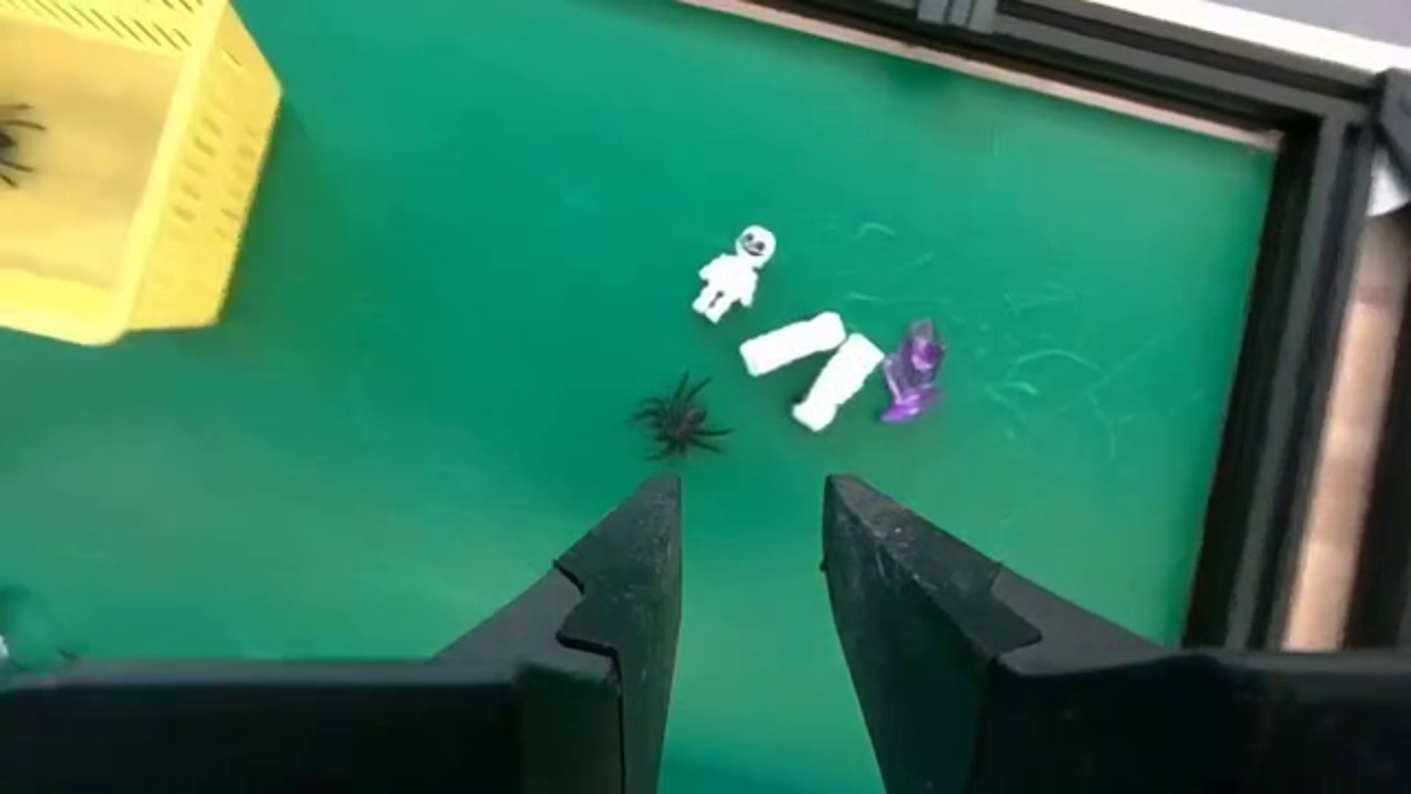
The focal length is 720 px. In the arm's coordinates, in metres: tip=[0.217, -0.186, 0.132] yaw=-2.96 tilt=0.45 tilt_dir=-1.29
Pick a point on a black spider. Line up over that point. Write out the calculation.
Black spider: at (682, 415)
Spot straight below the gripper: (754, 482)
Error right in the image ≈ -0.024 m
Error up in the image ≈ 0.023 m
Image right, in the arm's axes = (cos(yaw), sin(yaw)) = (cos(-2.96), sin(-2.96)) = (-0.984, -0.181)
Image up, in the arm's axes = (-sin(yaw), cos(yaw)) = (0.181, -0.984)
Move = error right × image right + error up × image up = -0.024 × (-0.984, -0.181) + 0.023 × (0.181, -0.984) = (0.028, -0.018) m
Goal = tip + move = (0.217, -0.186) + (0.028, -0.018) = (0.245, -0.204) m
Distance to move = √(0.028² + (-0.018)²) = 0.033 m
Lined up already (within 0.02 m)? 0.033 ≥ 0.02, so no
